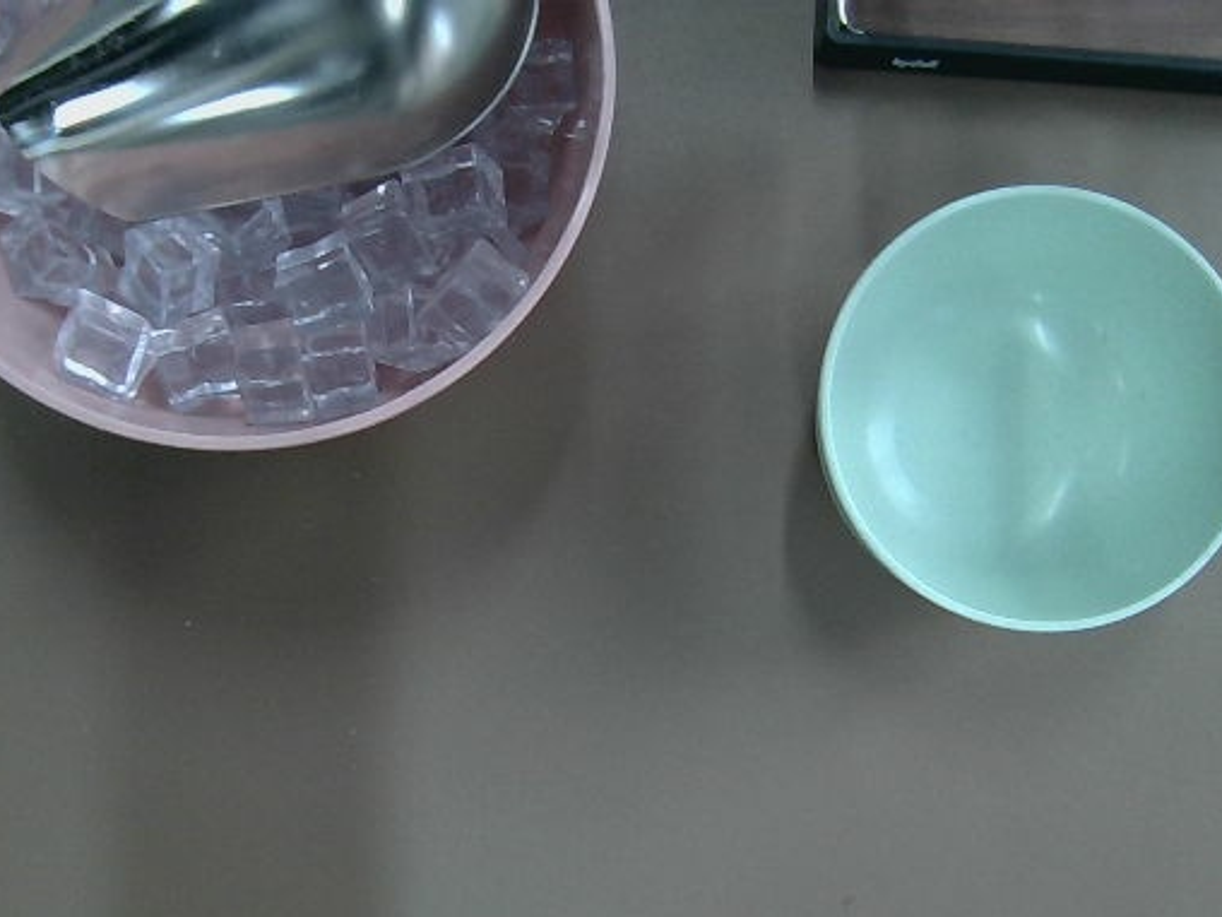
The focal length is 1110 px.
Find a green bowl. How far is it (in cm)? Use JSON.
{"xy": [1042, 410], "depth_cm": 38.0}
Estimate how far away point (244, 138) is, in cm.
29.5
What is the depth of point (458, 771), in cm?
37.8
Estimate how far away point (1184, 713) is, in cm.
38.7
